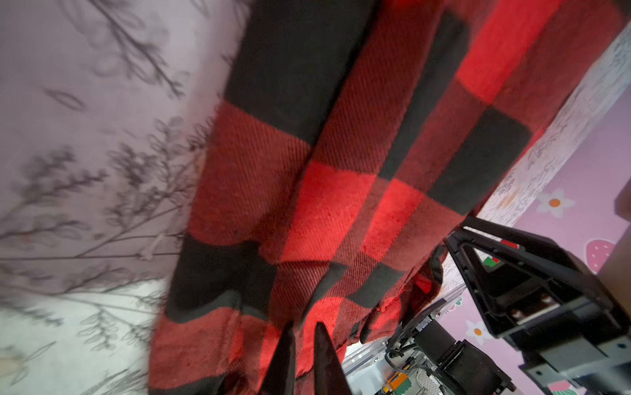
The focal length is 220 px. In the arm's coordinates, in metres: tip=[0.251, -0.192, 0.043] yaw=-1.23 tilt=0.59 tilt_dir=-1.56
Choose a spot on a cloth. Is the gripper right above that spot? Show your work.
Cloth: at (386, 104)
Spot straight below the gripper: (270, 274)
Error right in the image ≈ 0.026 m
Error up in the image ≈ 0.083 m
Image right, in the arm's axes = (cos(yaw), sin(yaw)) = (cos(-1.23), sin(-1.23)) = (0.334, -0.942)
Image up, in the arm's axes = (-sin(yaw), cos(yaw)) = (0.942, 0.334)
Move = error right · image right + error up · image up = 0.026 · (0.334, -0.942) + 0.083 · (0.942, 0.334) = (0.087, 0.003) m
New position = tip + move = (0.251, -0.192) + (0.087, 0.003) = (0.338, -0.189) m
Length of the move = √(0.087² + 0.003²) = 0.087 m
Lined up (within 0.02 m)? 0.087 ≥ 0.02, so no
